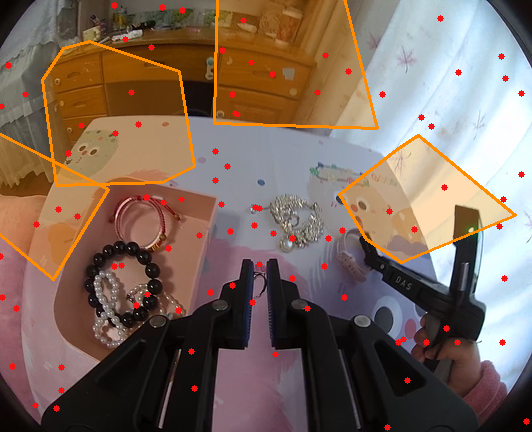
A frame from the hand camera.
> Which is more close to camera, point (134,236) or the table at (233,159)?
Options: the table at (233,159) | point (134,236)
point (134,236)
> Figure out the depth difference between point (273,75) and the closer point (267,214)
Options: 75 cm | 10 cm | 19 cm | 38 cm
38 cm
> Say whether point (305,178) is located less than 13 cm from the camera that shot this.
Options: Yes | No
No
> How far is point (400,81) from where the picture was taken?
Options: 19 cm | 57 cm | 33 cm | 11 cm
33 cm
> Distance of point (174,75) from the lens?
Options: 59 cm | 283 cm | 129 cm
59 cm
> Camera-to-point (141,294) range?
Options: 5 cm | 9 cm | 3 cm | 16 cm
16 cm
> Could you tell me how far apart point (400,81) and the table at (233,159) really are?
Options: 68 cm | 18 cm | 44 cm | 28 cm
44 cm
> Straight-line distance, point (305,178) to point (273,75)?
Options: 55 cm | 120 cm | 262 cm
55 cm
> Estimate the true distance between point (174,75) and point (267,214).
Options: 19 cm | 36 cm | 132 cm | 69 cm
69 cm
